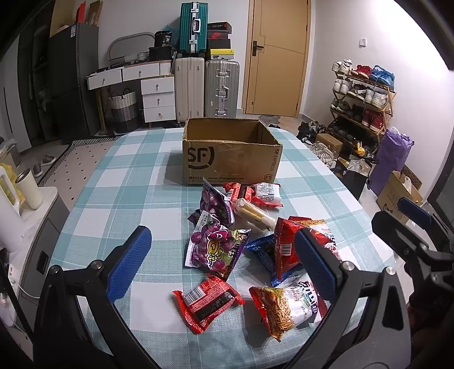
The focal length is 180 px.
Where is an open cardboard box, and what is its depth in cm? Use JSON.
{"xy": [230, 159], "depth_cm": 40.7}
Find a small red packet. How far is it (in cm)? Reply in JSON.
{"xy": [208, 301], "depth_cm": 19.7}
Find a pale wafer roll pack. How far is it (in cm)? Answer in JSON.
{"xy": [252, 214], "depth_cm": 29.0}
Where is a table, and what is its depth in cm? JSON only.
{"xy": [136, 170], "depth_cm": 49.1}
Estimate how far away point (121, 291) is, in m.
0.060
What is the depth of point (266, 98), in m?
2.867
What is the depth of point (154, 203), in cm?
39.2
